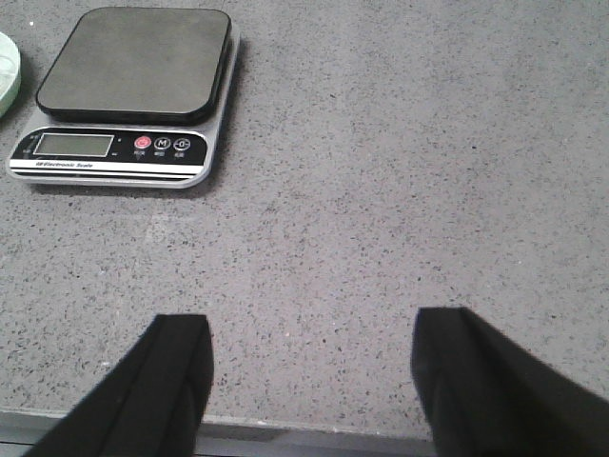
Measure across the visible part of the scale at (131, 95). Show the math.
Physical size: about 14.3 cm
Edges: (37, 93), (226, 100)
Apparent size = sqrt((226 - 37)^2 + (100 - 93)^2) = 189 px
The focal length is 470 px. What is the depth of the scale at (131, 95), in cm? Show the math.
Distance = focal length * physical size / apparent size = 470 * 14.3 / 189 = 35.6 cm
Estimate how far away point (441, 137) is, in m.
0.382
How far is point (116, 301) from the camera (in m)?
0.297
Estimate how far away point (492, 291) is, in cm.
29.8
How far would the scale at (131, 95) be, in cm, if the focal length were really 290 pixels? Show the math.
Distance = focal length * physical size / apparent size = 290 * 14.3 / 189 = 21.9 cm
